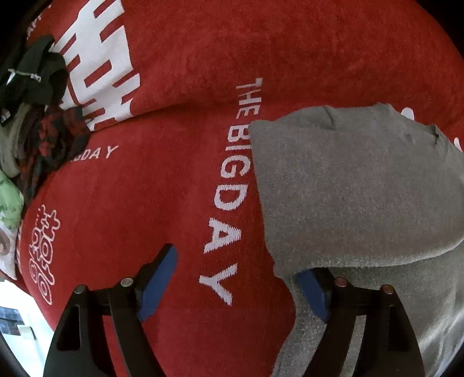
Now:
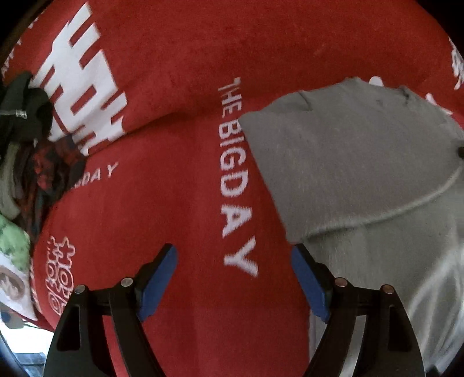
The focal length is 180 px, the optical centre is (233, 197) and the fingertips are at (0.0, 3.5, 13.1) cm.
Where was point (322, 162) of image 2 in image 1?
[328, 192]
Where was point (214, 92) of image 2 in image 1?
[232, 89]
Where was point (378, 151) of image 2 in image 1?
[393, 191]
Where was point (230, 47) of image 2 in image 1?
[259, 42]
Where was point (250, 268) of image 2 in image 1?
[225, 296]
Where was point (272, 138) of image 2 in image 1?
[277, 154]
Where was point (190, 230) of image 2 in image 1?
[173, 234]
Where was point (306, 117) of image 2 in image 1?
[322, 138]
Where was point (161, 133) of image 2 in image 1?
[168, 122]
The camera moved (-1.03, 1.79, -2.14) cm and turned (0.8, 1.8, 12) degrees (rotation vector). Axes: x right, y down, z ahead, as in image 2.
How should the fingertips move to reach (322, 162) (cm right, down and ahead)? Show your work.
Same point in image 1: (328, 192)
Lens distortion: too large to triangulate
Estimated depth ~ 15.9 cm
Right of the camera ~ 8.8 cm
Down from the camera ~ -3.4 cm
From the fingertips = (right, down, depth) - fingertips = (8.8, -3.4, 15.9) - (0.0, 3.5, 13.1) = (8.8, -6.9, 2.8) cm
Would closing now pinch that exact spot? no
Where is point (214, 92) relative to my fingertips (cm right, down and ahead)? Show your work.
Same point in image 1: (232, 89)
Lens distortion: significant, but it mostly cancels in the depth
Without the rotation = (232, 89) rotated by (-0.8, -1.8, -12) degrees = (204, 95)
Shift in x = 204 - 214 = -10 px
Pixels from centre = 204 - 233 = -29 px
Depth = (focal length * move right - pixels from centre * move ahead) / shift = (180 * (-1.03) - (-29) * (-2.14)) / (-10) = (-185.4 - 62.06) / (-10) = -247.46 / (-10) = 24.7 cm
Right of the camera ~ -3.0 cm
Down from the camera ~ -16.4 cm
From the fingertips = (right, down, depth) - fingertips = (-3.0, -16.4, 24.7) - (0.0, 3.5, 13.1) = (-3.0, -19.9, 11.6) cm
Would closing now pinch that exact spot? no
